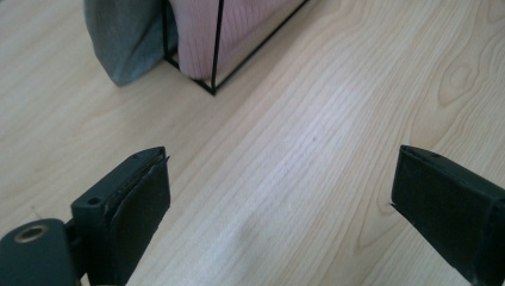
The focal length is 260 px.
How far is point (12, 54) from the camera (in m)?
0.274
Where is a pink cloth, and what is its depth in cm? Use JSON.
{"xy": [245, 13], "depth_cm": 20.1}
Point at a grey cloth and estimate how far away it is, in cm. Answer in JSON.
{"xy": [123, 20], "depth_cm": 19.8}
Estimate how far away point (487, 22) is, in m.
0.221
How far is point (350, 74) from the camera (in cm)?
21.6
